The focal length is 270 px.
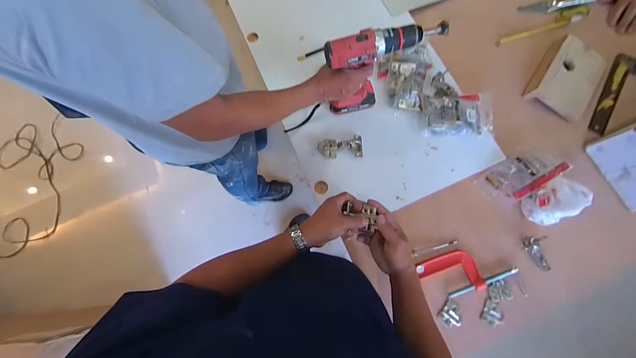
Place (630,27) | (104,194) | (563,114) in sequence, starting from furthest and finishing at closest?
(104,194) > (630,27) > (563,114)

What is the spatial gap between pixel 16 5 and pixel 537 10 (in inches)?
43.49

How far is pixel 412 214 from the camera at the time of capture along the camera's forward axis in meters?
0.650

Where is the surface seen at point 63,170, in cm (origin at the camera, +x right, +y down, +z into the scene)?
(-155.7, -5.1, 163.6)

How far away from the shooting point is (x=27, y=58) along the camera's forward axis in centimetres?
22.9

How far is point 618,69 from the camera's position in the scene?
28.45 inches

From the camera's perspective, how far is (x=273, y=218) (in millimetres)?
1472

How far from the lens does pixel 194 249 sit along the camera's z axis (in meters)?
1.569

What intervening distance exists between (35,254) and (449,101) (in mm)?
2298

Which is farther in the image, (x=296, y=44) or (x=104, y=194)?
(x=104, y=194)

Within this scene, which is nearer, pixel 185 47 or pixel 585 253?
pixel 185 47

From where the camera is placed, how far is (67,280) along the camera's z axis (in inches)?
67.13

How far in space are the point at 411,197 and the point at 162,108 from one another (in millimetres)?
540

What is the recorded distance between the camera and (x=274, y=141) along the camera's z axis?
1480 mm

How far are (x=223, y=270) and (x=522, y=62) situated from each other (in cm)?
92.8

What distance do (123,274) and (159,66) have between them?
2.178 meters

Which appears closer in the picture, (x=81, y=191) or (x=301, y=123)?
(x=301, y=123)

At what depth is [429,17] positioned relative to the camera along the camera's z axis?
794mm

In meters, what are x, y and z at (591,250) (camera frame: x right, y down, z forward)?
(1.056, 0.276, 1.033)

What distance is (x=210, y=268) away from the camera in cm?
42.0

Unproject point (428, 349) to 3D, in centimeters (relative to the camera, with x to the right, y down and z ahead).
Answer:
(18.4, 28.2, 44.4)

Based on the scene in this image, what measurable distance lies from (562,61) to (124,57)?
0.944 meters

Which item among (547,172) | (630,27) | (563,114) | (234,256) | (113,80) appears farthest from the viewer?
(630,27)
